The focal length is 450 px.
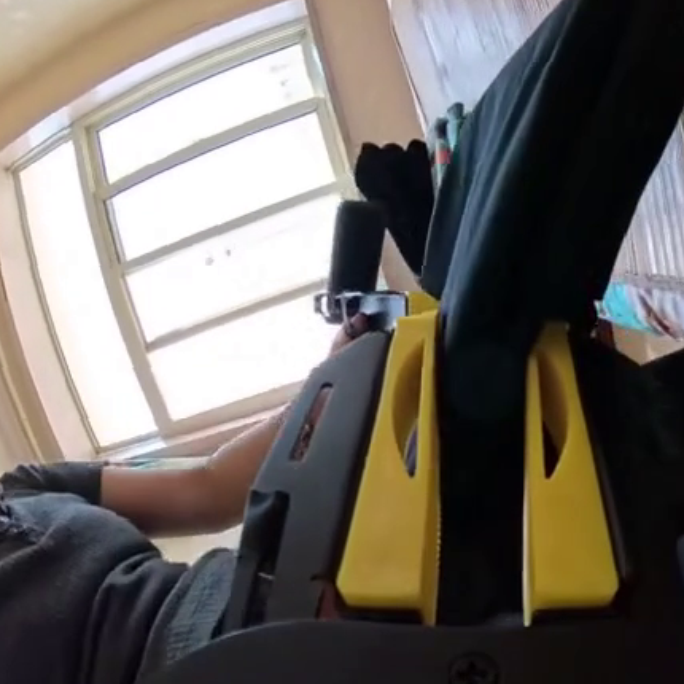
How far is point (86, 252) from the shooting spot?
245.9cm

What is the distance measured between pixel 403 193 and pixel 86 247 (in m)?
2.16

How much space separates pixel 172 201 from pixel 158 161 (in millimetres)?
236

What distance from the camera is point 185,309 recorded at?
8.056ft

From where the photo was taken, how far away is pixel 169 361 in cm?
253.5

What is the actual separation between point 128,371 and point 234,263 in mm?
947

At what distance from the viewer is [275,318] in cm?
240.1

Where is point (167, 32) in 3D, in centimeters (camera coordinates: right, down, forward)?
(-96.3, -148.8, 189.1)

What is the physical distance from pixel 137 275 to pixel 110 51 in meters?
1.21

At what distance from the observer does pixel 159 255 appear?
7.842 feet

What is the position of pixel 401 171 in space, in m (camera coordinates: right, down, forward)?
(0.137, -0.430, 1.078)

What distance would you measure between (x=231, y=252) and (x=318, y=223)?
19.40 inches

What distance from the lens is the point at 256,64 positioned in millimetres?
2126

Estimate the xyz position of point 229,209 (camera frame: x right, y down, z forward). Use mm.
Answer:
(-609, -679, 2308)

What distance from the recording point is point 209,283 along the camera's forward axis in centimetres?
240.8

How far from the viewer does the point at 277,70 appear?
2.12 metres

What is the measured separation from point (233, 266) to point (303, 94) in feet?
3.12

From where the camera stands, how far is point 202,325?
245.5 cm
